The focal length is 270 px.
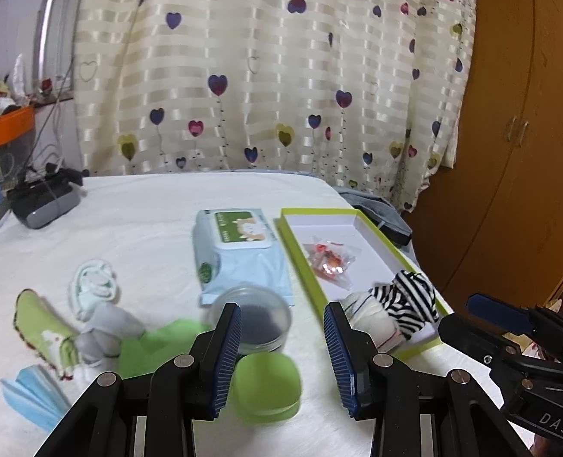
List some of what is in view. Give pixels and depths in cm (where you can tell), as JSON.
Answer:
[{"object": "green-rimmed white tray", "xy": [372, 241], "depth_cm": 43.4}, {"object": "blue cloth", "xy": [34, 394]}, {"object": "green cloth roll", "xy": [47, 334]}, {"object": "clear round jar", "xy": [254, 321]}, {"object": "small packet", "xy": [331, 261], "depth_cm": 34.0}, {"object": "grey sock", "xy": [107, 332], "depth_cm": 17.3}]

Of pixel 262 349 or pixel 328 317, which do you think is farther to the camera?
pixel 262 349

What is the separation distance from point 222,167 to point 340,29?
2.003 ft

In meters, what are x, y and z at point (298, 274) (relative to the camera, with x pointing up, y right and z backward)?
(-0.061, 0.022, -0.354)

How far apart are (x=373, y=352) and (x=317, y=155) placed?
33.41 inches

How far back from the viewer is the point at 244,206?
485mm

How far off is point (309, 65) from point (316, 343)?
0.737 m

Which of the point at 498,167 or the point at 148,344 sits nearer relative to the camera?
the point at 148,344

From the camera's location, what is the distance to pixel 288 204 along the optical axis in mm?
522

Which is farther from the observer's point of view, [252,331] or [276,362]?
[252,331]

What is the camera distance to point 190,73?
606 millimetres

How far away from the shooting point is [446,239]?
3.190ft

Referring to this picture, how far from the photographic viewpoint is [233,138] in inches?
29.49

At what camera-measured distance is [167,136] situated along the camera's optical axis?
0.649 meters

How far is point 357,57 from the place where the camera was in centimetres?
73.6

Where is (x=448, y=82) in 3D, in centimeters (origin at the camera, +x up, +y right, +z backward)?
(56.2, 63.1, -75.2)

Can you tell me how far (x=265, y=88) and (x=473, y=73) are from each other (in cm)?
83.1

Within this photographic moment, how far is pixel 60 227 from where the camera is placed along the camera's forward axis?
0.343 m
